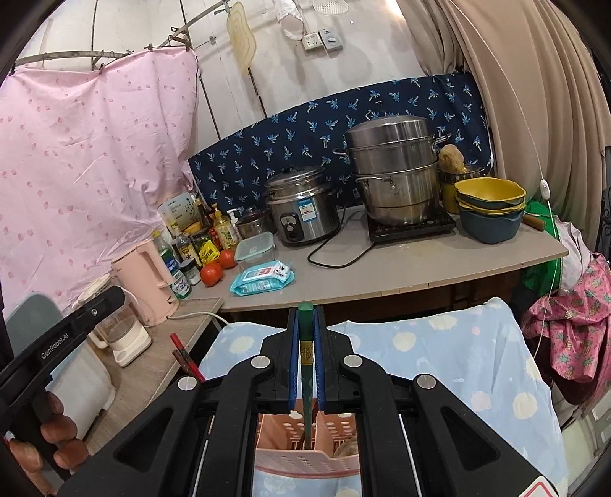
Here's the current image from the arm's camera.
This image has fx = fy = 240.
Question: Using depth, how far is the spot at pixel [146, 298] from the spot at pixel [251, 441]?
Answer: The spot at pixel [146, 298] and the spot at pixel [251, 441] are 71.3 centimetres apart.

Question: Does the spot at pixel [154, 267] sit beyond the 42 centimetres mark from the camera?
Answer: yes

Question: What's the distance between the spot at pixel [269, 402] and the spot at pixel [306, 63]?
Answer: The 3D distance between the spot at pixel [269, 402] and the spot at pixel [306, 63] comes to 122.9 centimetres.

